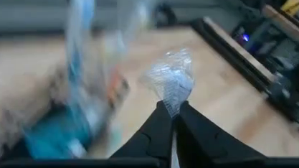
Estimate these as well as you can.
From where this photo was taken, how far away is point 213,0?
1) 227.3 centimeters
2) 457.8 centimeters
2)
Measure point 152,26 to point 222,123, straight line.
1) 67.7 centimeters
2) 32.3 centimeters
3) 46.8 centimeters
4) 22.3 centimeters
2)
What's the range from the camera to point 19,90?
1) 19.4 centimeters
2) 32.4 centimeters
2)
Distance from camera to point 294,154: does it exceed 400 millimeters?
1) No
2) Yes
2)
